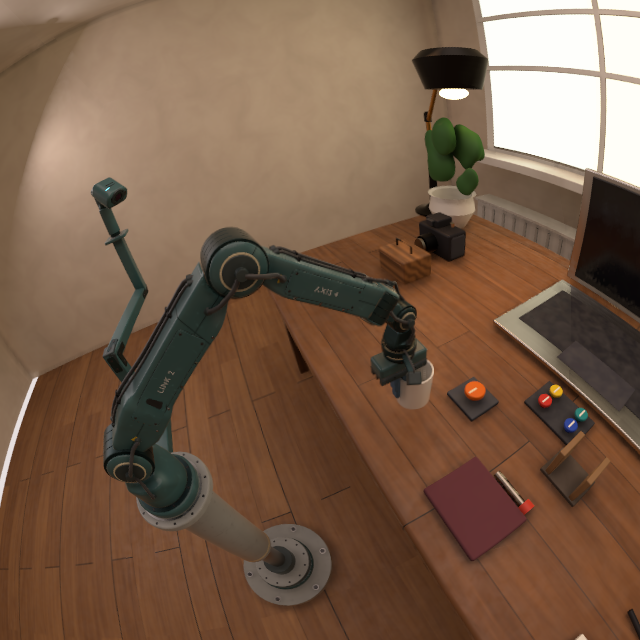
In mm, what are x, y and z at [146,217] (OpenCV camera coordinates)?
(-1440, -851, 2294)

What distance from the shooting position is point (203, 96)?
1.953 metres

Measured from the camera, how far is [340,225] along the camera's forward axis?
302.8 cm

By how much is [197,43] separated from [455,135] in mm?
2057

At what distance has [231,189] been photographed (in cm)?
246.4

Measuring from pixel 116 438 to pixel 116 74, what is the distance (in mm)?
2666

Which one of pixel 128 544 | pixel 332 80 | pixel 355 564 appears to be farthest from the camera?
pixel 332 80

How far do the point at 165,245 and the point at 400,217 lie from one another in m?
2.357

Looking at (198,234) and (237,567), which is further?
(198,234)

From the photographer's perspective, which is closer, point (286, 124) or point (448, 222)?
point (448, 222)

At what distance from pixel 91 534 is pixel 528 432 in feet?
6.960

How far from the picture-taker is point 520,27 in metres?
1.318

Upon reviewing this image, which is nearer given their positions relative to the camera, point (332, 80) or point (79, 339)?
point (332, 80)

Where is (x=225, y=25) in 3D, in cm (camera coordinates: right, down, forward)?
(-73.7, -229.5, 166.4)

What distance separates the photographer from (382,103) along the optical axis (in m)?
2.476

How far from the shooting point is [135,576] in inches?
40.43

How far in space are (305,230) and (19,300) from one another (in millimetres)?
2909

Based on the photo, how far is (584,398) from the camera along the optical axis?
2.102 feet

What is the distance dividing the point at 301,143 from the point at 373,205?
0.976 meters

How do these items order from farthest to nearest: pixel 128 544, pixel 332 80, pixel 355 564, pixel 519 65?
pixel 332 80 > pixel 519 65 > pixel 128 544 > pixel 355 564

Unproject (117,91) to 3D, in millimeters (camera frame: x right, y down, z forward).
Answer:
(-1543, -1742, 1649)

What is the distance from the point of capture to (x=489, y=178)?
104.73 inches

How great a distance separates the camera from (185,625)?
0.846m
